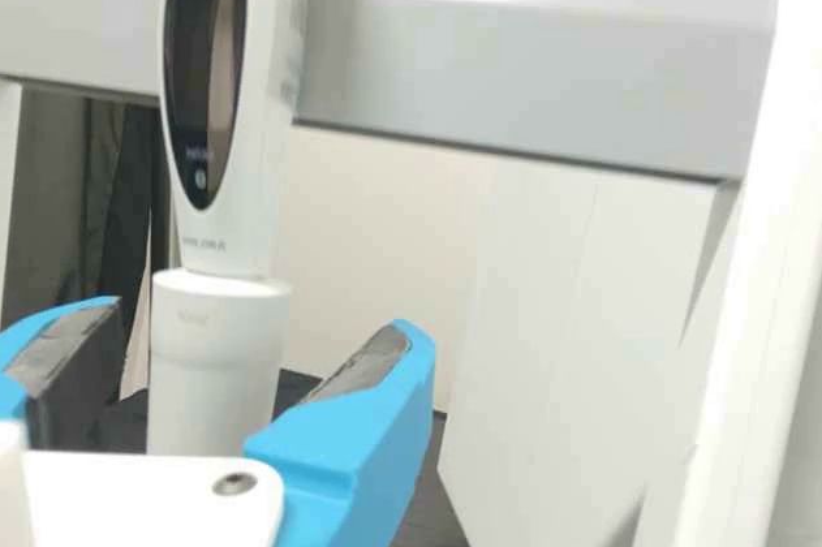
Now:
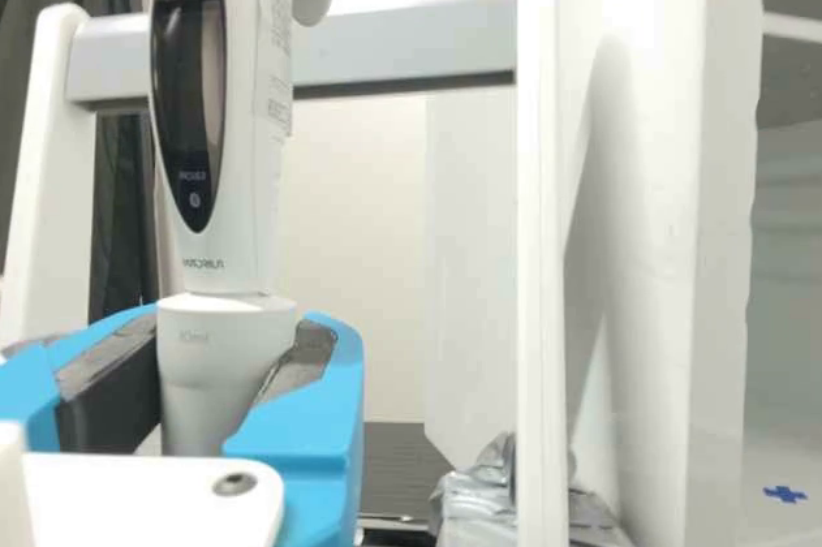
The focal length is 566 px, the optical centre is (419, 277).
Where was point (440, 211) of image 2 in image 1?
[506, 225]
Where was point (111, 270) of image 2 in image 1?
[120, 161]
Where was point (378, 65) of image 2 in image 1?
[482, 116]
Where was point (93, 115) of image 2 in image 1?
[16, 87]
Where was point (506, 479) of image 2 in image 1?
out of view
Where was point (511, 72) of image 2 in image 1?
[730, 177]
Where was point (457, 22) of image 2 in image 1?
[647, 62]
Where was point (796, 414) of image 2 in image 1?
out of view
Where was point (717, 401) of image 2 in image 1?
out of view
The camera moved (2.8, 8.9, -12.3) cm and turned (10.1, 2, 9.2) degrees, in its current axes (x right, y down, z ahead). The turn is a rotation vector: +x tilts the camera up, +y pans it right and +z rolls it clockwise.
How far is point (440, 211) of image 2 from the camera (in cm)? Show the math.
Match in image 1: (506, 225)
Lens distortion: small
With the camera's turn undone = (506, 225) rotated by (-10.1, -2, -9.2) degrees = (484, 313)
Parallax in y = 313 - 211 = 102 px
Pixels from centre = 313 - 277 = 36 px
Depth = (focal length * move down - pixels from centre * move ahead) / parallax = (566 * 8.9 - 36 * (-12.3)) / 102 = (5037.4 - (-442.8)) / 102 = 5480.2 / 102 = 53.7 cm
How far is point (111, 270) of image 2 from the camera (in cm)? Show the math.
Match in image 1: (120, 161)
Lens distortion: small
With the camera's turn undone = (120, 161) rotated by (-10.1, -2, -9.2) degrees = (91, 312)
Parallax in y = 312 - 270 = 42 px
Pixels from centre = 312 - 277 = 35 px
Depth = (focal length * move down - pixels from centre * move ahead) / parallax = (566 * 8.9 - 35 * (-12.3)) / 42 = (5037.4 - (-430.5)) / 42 = 5467.9 / 42 = 130.2 cm
